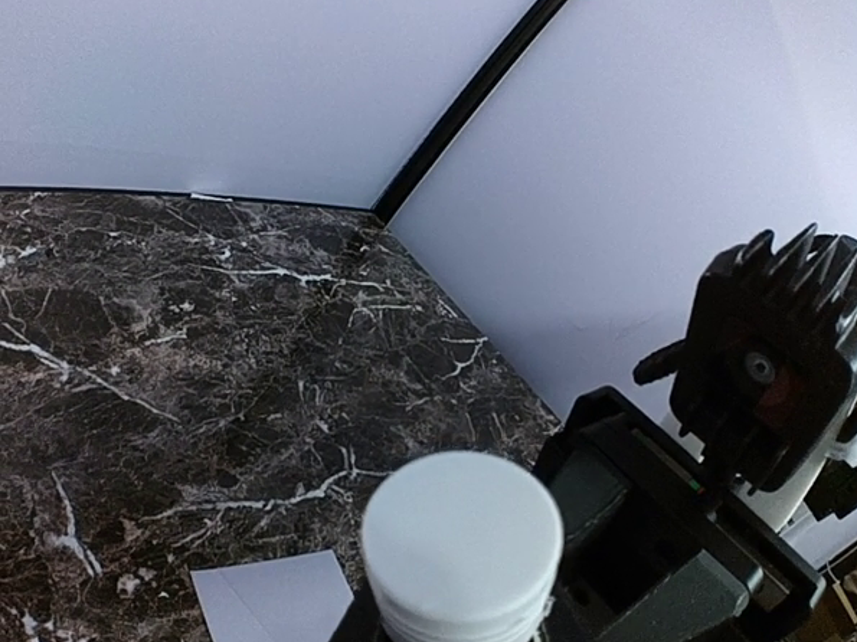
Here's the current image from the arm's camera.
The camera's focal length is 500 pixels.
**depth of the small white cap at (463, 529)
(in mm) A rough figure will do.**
53 millimeters

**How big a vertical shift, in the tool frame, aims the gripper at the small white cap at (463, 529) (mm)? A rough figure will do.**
up 42 millimeters

